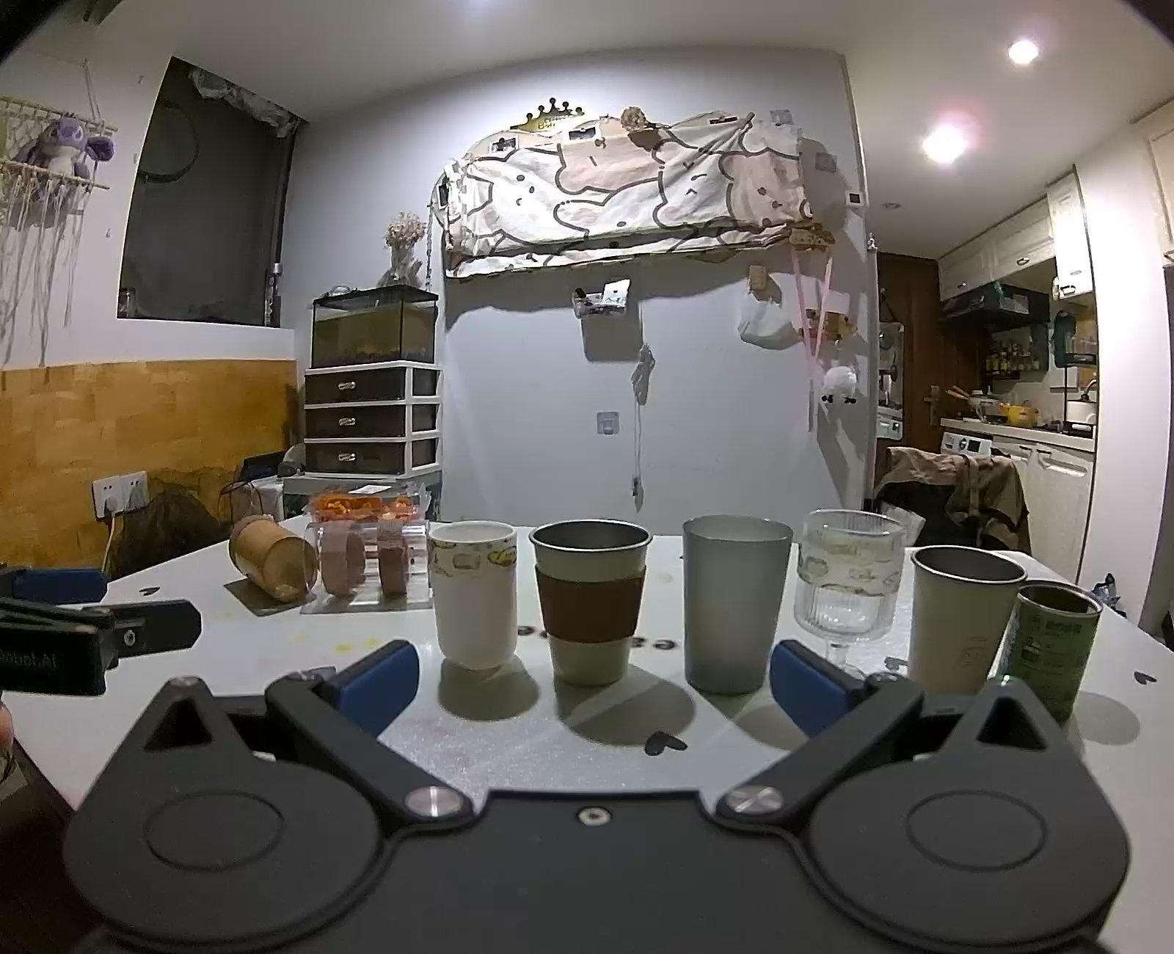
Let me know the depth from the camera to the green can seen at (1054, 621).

Close to 25.2 cm.

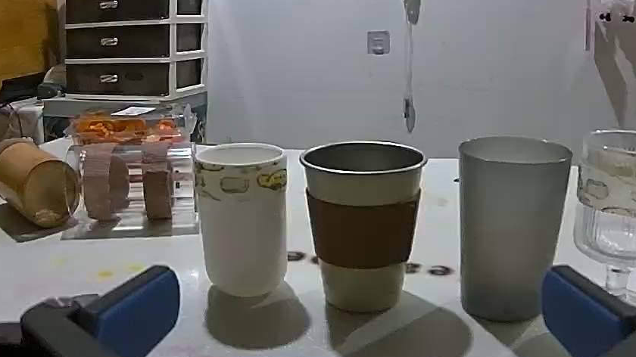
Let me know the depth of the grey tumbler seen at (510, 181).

Close to 32.7 cm.

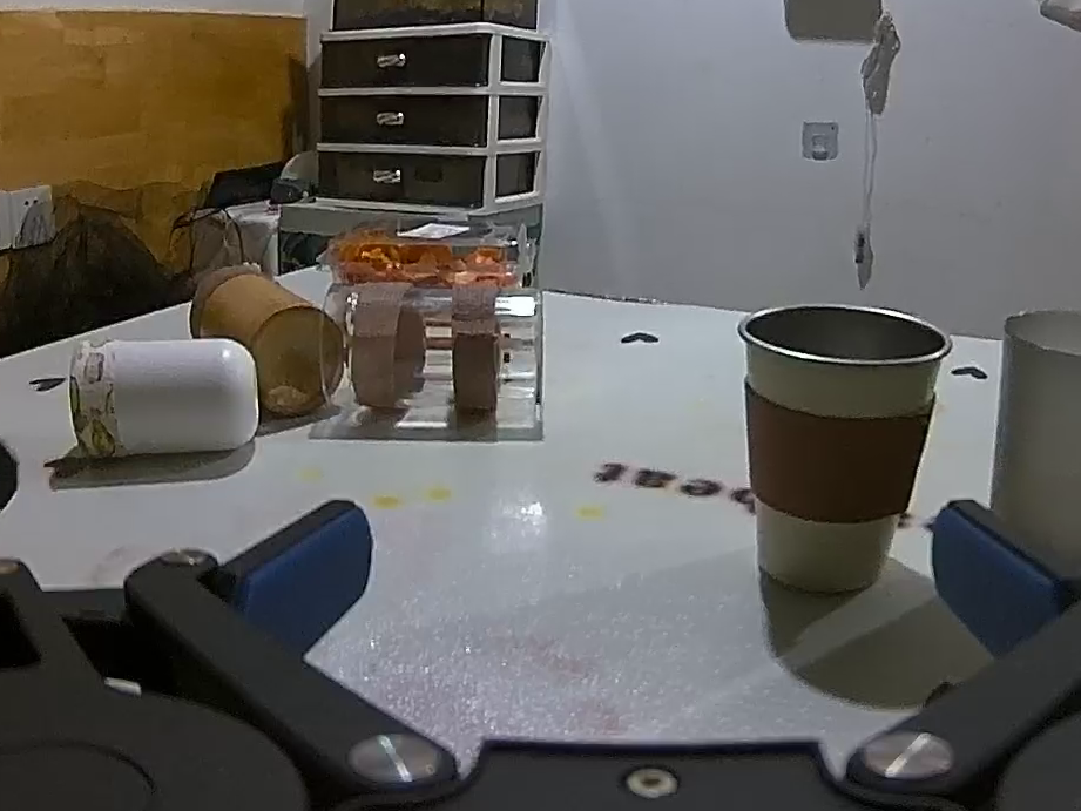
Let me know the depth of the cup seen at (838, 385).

Close to 30.3 cm.

